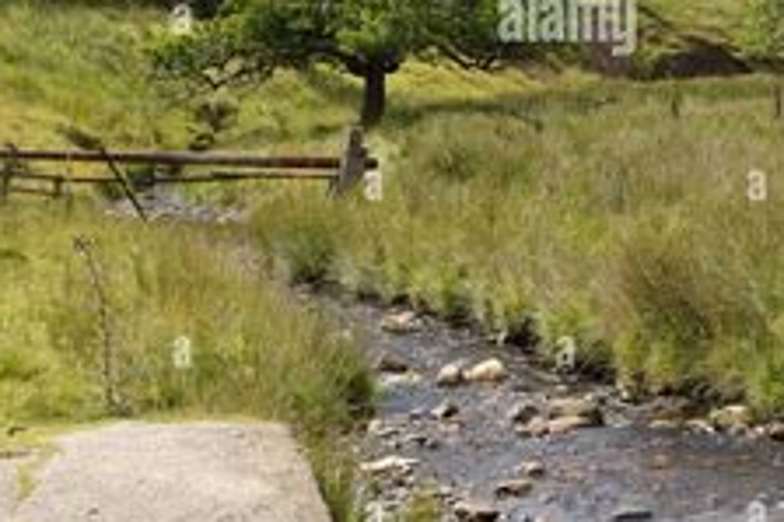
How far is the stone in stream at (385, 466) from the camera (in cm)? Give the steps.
Endpoints: (360, 466), (415, 466)
Actual size ≈ 35.9 cm
Size in pixels = 415 − 360 = 55 px
Focal length ≈ 1580 px
Depth = focal length × actual size ÷ size in pixels = 1580 × 35.9 ÷ 55 = 1031.3 cm
